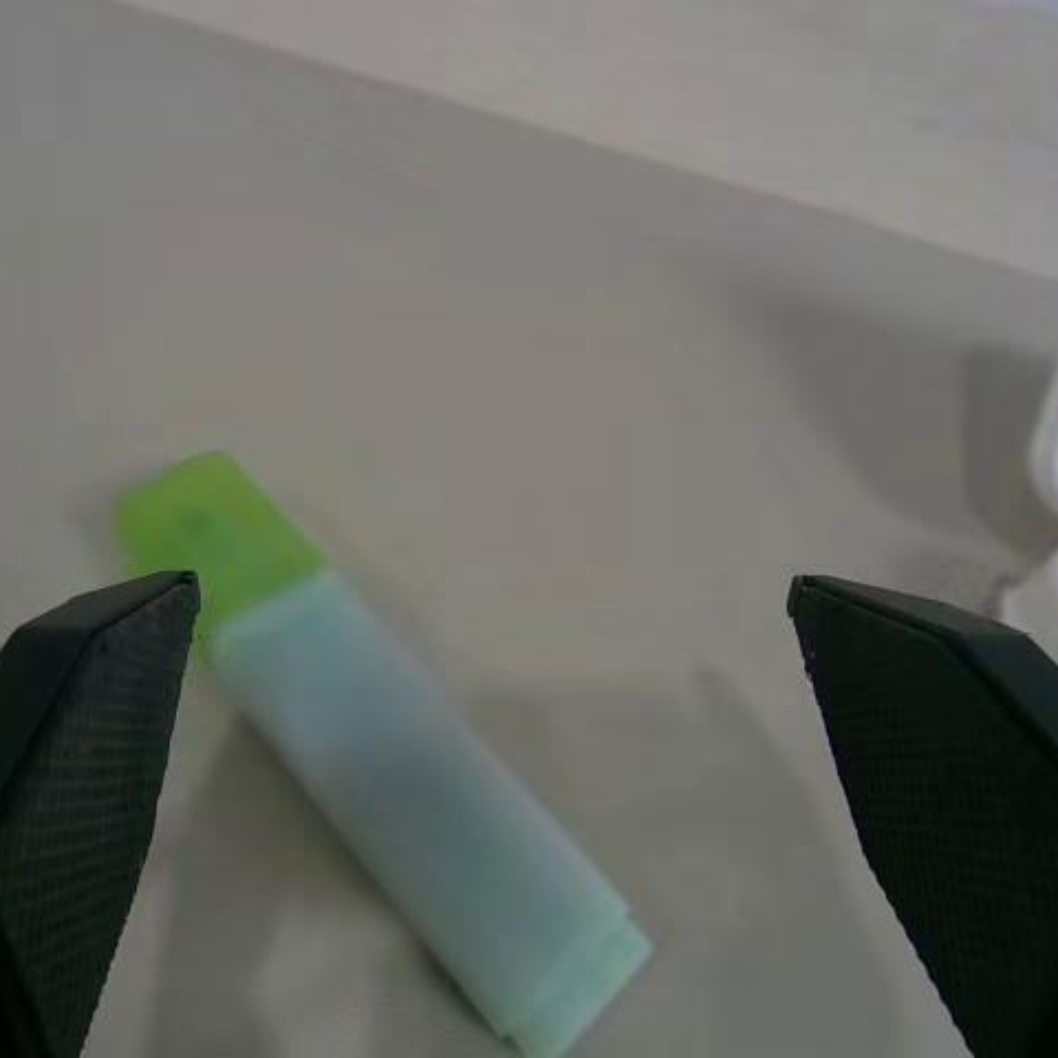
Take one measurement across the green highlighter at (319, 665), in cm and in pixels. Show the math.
True span ≈ 9.6 cm
Edge pixels: (166, 474), (598, 1014)
Apparent span = √((598 - 166)² + (1014 - 474)²) = 692 px
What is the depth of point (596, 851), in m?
0.12
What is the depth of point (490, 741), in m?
0.13
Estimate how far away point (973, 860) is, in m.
0.07
